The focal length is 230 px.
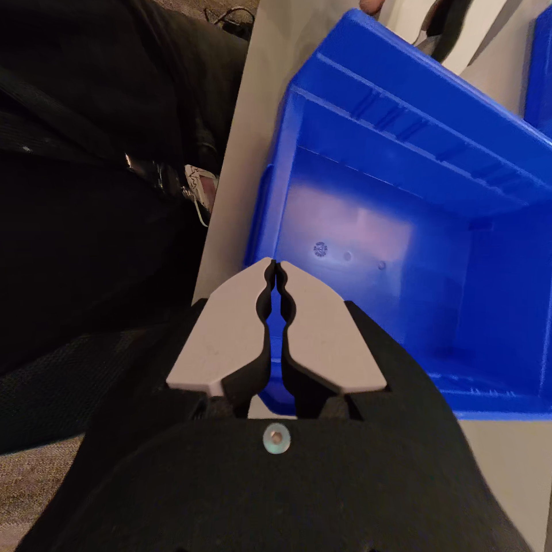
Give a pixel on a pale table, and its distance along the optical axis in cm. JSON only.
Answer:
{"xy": [239, 149], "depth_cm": 20.7}

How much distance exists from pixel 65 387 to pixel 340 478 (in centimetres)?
26.0

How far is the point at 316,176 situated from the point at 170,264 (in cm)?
16.9

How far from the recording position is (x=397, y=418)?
5.8cm

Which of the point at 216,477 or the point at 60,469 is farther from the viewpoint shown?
the point at 60,469

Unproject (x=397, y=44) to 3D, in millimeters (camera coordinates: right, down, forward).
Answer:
(69, -131, 131)

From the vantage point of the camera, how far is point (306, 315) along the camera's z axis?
8.9 cm

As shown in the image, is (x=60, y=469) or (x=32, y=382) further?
(x=60, y=469)

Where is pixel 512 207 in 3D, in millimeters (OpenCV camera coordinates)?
(264, -77, 259)

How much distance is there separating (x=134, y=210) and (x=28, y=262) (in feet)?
0.246

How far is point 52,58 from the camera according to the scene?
0.430ft

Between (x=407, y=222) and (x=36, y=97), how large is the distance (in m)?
0.314

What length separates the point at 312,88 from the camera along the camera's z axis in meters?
0.164

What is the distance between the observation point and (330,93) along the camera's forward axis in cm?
16.5

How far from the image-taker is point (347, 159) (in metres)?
0.231

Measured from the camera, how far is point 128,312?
0.214m

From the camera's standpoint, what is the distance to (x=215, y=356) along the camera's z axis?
0.237ft

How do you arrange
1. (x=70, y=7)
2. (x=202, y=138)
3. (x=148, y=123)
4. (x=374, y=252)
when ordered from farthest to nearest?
(x=202, y=138) > (x=374, y=252) > (x=148, y=123) > (x=70, y=7)
